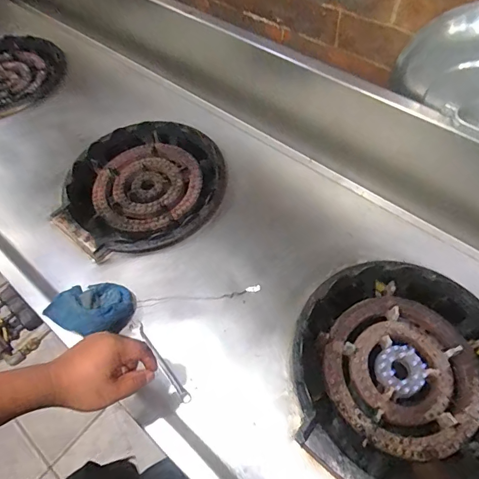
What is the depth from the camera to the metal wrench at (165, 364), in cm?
61.5
